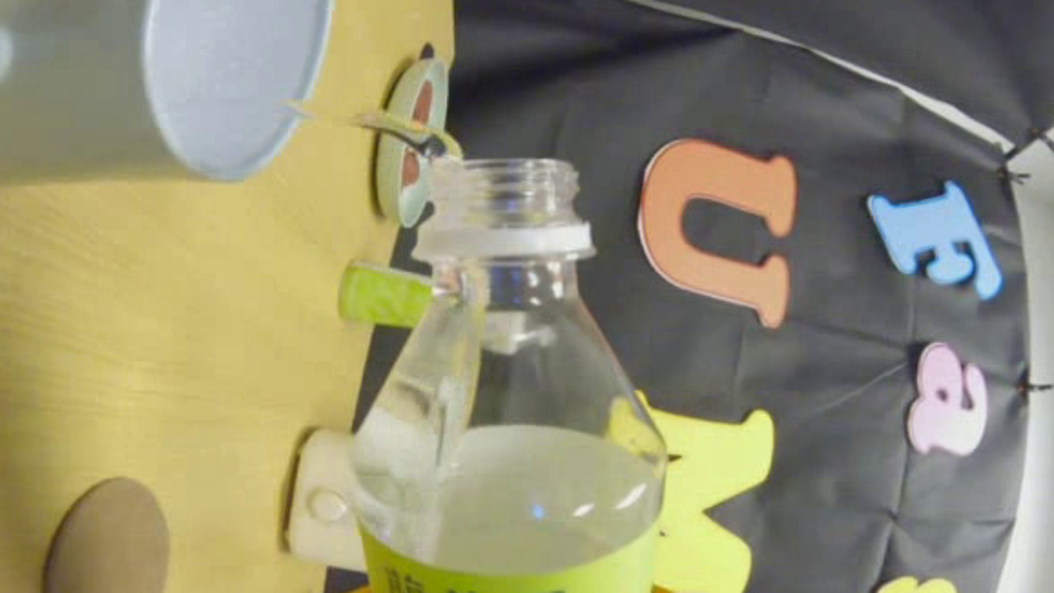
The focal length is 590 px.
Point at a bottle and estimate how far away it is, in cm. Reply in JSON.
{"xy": [511, 453], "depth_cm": 9.5}
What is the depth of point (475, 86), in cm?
82.7
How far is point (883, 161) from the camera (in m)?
0.93
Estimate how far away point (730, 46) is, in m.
0.88
